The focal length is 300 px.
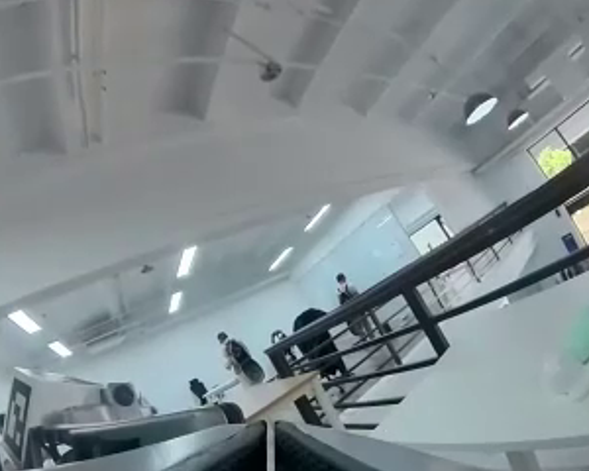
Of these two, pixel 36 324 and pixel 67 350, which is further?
pixel 67 350

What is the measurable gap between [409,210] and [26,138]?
728.4cm

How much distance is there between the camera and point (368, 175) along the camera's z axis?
192.47 inches

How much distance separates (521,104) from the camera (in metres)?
6.088

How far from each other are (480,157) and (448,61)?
10.908ft

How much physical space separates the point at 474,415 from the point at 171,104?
3824mm

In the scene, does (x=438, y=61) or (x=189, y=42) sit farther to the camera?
(x=438, y=61)

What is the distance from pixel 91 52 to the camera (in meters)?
1.923

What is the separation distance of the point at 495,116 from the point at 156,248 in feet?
26.634

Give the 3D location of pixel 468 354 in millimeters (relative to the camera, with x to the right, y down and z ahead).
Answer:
(493, 314, 724)

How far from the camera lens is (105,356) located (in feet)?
18.693

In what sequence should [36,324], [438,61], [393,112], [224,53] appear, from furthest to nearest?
1. [393,112]
2. [438,61]
3. [36,324]
4. [224,53]

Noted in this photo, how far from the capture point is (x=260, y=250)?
22.386 ft

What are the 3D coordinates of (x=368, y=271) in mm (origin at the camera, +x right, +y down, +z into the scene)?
(1705, 811, 6714)

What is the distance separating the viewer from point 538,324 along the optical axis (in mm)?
620

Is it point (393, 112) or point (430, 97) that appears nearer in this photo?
point (430, 97)

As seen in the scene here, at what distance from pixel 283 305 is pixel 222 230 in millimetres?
4446

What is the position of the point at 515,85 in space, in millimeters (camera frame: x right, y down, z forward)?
(5162, -3686, 5963)

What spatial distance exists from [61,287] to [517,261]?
6981mm

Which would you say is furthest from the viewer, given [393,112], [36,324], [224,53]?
[393,112]

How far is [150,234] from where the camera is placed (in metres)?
2.827

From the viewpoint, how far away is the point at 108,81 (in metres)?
2.496

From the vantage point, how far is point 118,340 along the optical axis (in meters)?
5.969
